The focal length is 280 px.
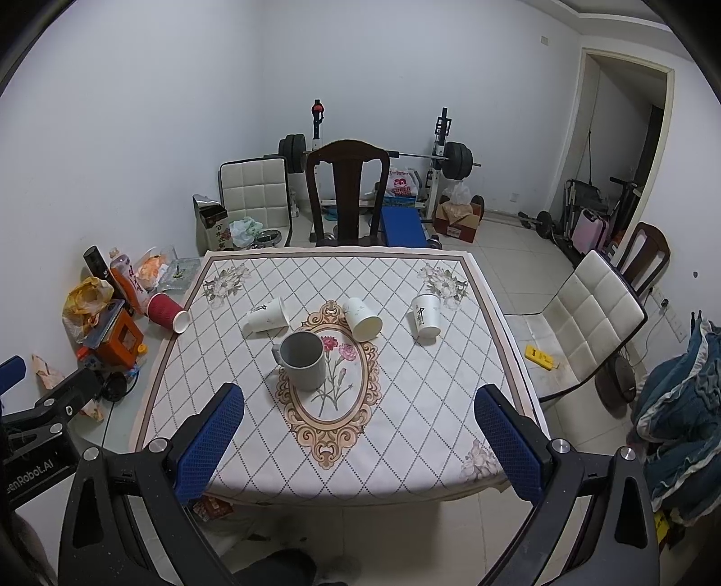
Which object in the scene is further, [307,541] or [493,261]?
[493,261]

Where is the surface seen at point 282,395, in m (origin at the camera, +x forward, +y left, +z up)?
(0.530, 0.152, -0.181)

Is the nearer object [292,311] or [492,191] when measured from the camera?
[292,311]

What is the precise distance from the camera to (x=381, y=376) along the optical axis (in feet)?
1.864

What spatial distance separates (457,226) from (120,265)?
2.310 meters

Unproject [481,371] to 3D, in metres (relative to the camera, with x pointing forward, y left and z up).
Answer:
(0.577, -0.282, -0.150)

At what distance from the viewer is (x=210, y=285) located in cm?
74.9

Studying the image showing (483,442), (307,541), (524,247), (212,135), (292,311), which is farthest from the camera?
(524,247)

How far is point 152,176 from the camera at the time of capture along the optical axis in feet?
2.460

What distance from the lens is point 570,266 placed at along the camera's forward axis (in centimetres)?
216.6

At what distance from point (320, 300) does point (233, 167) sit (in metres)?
1.150

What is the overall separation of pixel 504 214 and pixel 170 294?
3076 millimetres

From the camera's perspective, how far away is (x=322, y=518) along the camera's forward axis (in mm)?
868

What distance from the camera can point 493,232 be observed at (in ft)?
8.031

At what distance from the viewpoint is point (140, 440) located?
409 millimetres

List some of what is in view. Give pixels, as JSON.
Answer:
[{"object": "mug", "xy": [304, 361]}]

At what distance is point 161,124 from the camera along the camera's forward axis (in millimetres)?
702

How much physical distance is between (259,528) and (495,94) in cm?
334.0
